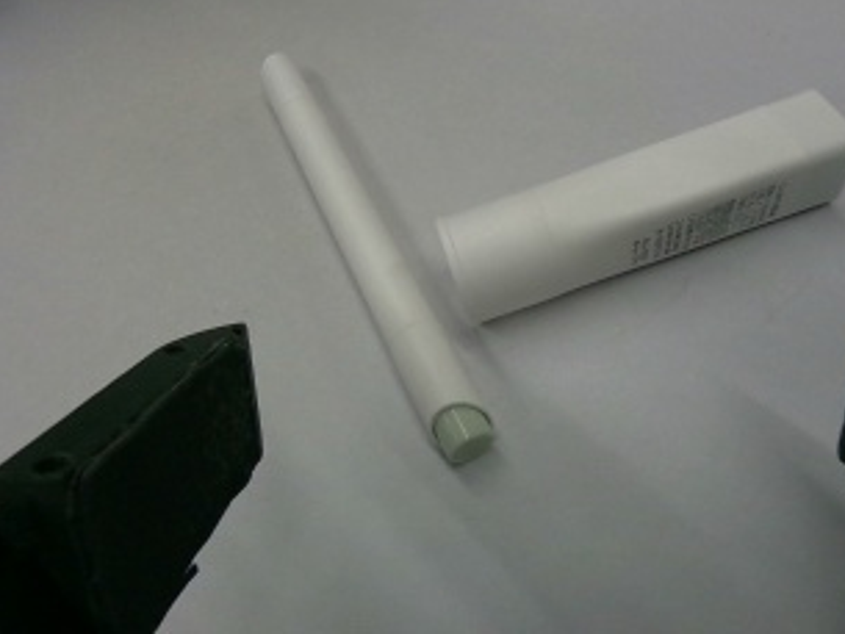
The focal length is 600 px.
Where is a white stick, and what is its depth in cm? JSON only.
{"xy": [439, 386], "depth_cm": 11.9}
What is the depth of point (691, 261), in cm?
13.5
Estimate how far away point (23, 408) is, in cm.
14.8
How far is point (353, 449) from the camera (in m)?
0.127
